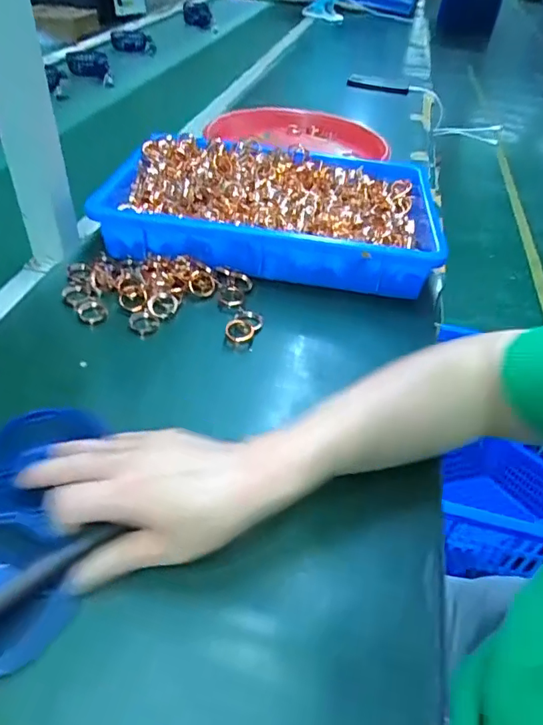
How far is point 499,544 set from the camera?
0.80m

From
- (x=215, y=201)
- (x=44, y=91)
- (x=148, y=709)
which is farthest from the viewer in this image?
(x=215, y=201)

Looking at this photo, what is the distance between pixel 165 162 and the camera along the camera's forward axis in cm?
59.3

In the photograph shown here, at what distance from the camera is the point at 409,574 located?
12.09 inches

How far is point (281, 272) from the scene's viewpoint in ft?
1.75

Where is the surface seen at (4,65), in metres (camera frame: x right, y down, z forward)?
(-0.221, -0.245, 0.416)

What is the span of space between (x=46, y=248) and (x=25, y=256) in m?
0.03

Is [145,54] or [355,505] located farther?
[145,54]

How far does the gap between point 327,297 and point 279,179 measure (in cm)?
18.0

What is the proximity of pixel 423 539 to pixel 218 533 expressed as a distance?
0.434 ft

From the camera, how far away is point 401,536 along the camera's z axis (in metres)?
0.32

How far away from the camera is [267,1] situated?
1.62 meters

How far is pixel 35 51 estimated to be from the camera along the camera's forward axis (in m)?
0.42

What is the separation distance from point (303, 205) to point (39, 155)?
0.952 feet

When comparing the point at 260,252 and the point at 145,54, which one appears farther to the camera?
the point at 145,54

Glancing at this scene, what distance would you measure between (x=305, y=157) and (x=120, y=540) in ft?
1.72

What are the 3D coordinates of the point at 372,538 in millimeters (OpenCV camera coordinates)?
(64, 112, 321)

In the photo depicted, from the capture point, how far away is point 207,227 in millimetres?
499

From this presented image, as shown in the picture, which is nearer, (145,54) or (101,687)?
(101,687)

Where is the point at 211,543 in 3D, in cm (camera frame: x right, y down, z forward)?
(-3.4, 10.4, 28.9)

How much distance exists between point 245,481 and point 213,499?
0.069ft

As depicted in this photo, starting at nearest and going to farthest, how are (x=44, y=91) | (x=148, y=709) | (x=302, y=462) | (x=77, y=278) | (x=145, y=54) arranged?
1. (x=148, y=709)
2. (x=302, y=462)
3. (x=44, y=91)
4. (x=77, y=278)
5. (x=145, y=54)

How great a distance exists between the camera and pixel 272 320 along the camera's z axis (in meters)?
0.49
